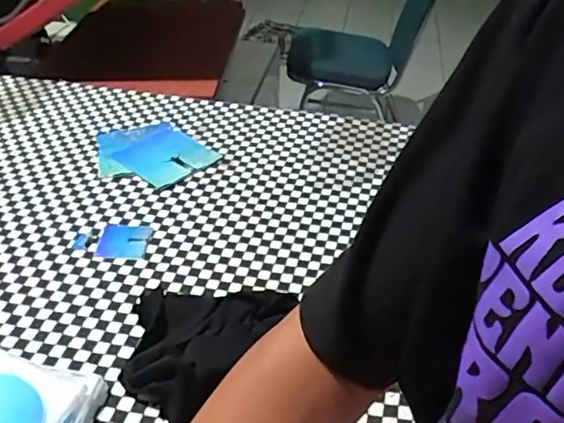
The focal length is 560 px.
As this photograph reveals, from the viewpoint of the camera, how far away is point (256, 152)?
0.888 metres

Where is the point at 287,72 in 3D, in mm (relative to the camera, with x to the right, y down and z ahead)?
(25, -622, 2521)

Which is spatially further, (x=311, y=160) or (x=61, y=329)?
(x=311, y=160)

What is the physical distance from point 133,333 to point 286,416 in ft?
1.058

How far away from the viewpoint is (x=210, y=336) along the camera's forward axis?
21.80 inches

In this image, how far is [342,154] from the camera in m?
0.903

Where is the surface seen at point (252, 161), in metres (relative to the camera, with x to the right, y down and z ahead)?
(-0.045, -0.077, 0.871)

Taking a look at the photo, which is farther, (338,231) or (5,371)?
(338,231)

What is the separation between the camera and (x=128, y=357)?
56.8 cm

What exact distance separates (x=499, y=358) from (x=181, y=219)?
571mm

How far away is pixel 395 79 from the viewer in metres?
2.398

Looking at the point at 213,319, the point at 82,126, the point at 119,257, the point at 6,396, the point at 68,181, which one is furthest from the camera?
the point at 82,126

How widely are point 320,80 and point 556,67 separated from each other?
2.237 metres

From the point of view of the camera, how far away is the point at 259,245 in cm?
71.5

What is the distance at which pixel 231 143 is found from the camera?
0.922 m

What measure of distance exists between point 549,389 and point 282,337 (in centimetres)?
15.8

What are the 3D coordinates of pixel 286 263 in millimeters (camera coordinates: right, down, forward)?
(5, 64, 689)

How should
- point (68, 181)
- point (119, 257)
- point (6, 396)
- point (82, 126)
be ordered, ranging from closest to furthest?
point (6, 396) → point (119, 257) → point (68, 181) → point (82, 126)

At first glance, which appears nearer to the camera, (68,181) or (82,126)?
(68,181)

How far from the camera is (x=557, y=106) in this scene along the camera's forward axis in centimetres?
21.9

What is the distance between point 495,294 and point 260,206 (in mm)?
568

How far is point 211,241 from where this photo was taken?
717 millimetres

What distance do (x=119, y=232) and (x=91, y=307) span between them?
13.2 centimetres
